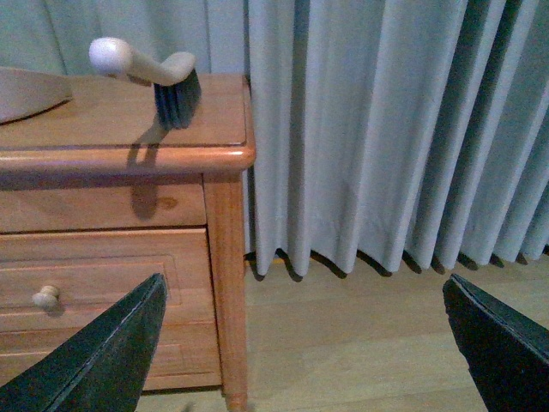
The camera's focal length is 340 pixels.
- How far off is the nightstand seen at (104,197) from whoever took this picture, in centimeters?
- Roughly 35.5 centimeters.
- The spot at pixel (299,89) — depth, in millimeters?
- Roughly 683 millimeters.
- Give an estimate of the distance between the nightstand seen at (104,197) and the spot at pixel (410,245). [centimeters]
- Roughly 84.4 centimeters.
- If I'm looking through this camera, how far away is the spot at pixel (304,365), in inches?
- Roughly 27.8 inches.
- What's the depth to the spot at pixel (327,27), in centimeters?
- Roughly 61.1 centimeters.
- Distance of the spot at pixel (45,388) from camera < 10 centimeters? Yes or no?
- Yes.
